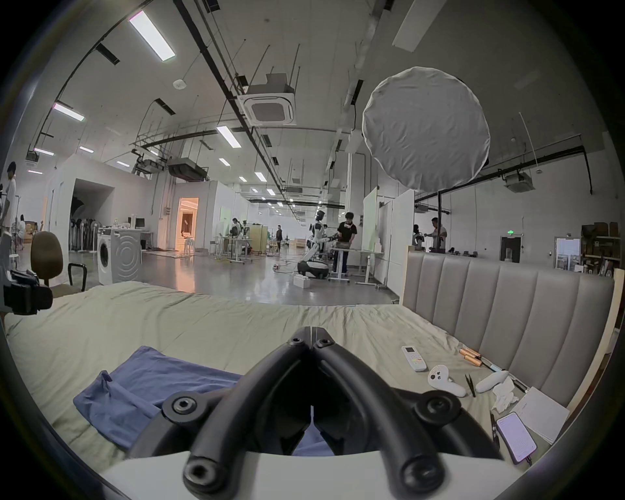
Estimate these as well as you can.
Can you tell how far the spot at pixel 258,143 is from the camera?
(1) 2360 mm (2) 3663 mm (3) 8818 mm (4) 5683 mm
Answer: (4) 5683 mm
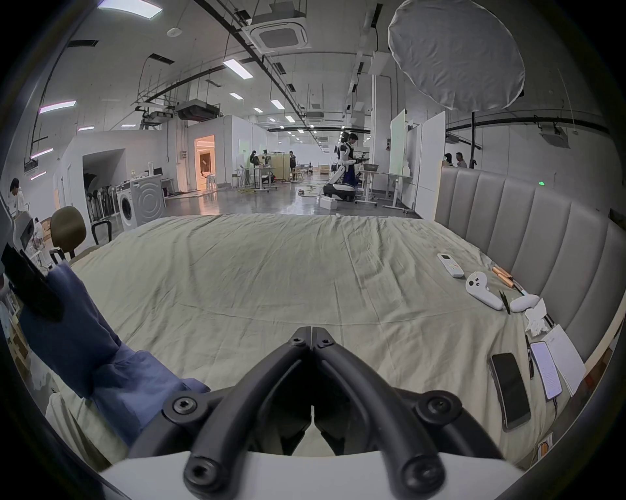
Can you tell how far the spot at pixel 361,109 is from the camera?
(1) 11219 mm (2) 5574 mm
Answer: (2) 5574 mm
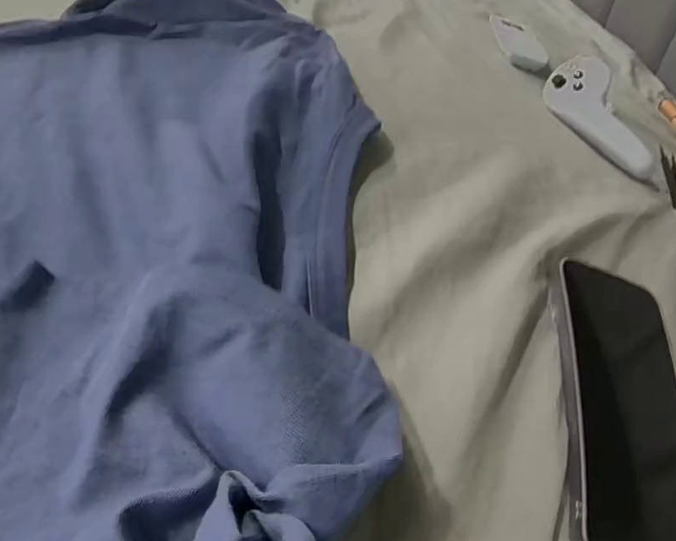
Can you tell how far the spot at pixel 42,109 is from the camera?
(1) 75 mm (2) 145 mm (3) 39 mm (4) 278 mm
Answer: (4) 278 mm
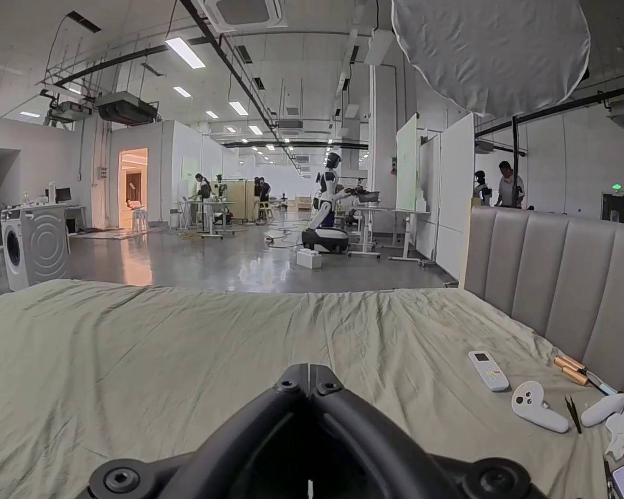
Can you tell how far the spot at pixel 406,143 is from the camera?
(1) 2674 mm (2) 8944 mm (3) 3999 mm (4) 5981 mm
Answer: (3) 3999 mm
